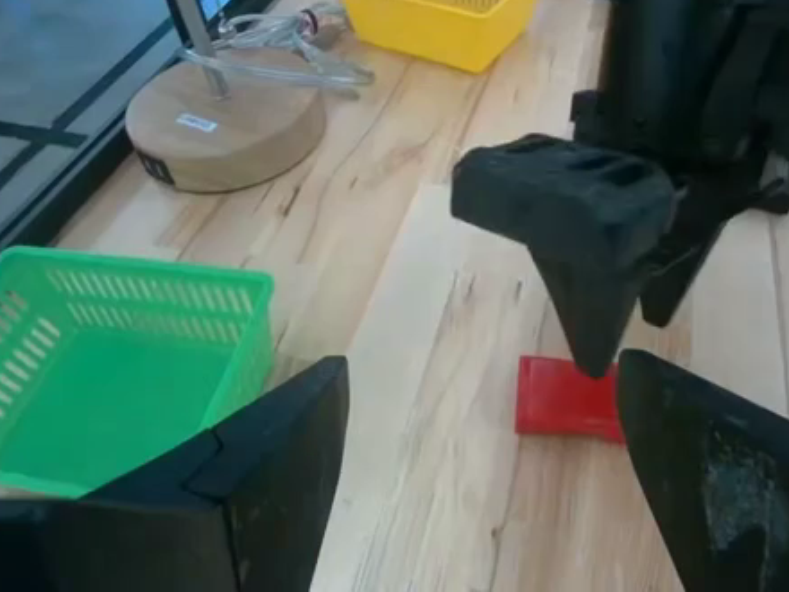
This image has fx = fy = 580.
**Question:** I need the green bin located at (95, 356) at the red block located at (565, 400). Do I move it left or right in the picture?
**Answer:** right

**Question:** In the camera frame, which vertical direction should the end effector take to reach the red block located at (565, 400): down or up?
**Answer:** down

